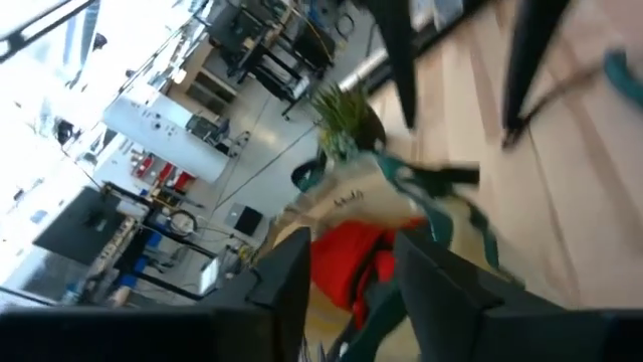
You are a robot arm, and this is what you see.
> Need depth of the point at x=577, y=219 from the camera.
0.23 m
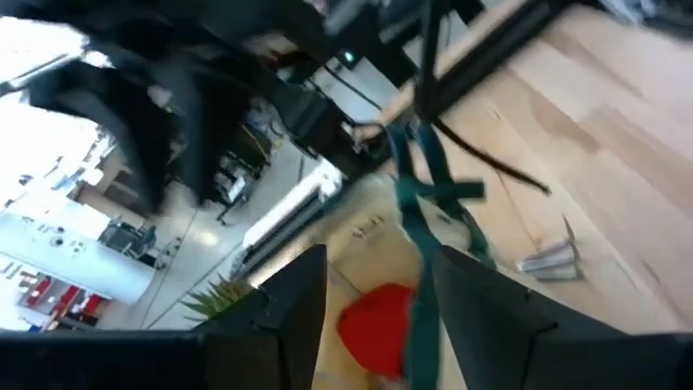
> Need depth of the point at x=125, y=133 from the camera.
0.20 m
